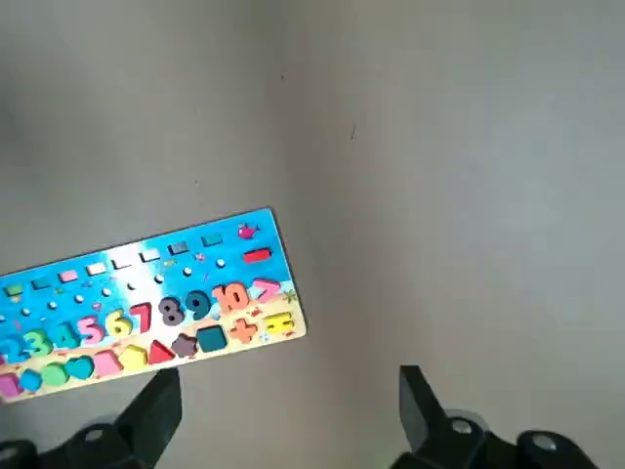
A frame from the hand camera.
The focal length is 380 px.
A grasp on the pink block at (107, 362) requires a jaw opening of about 1.4 inches.
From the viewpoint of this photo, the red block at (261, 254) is 18.6 inches away.
